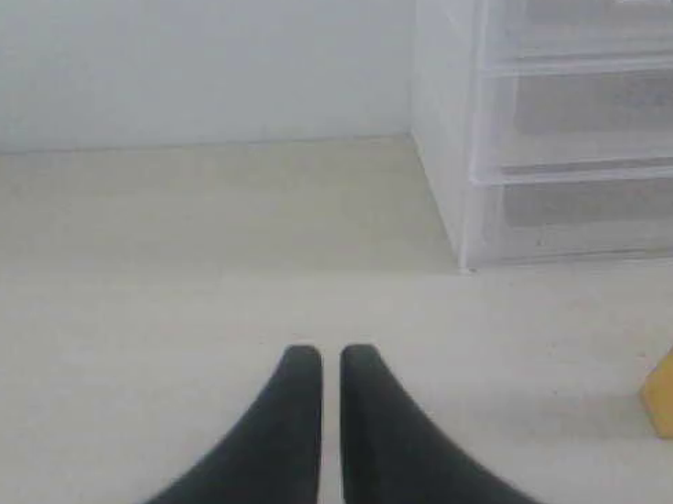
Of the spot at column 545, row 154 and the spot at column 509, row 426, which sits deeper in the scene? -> The spot at column 545, row 154 lies farther out.
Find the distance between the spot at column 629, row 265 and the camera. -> The spot at column 629, row 265 sits about 48.0 centimeters away.
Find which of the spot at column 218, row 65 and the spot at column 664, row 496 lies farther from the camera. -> Probably the spot at column 218, row 65.
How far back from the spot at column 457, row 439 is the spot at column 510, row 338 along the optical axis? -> Approximately 6.7 centimeters.
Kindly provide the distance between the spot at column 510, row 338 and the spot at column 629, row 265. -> Just about 12.4 centimeters.
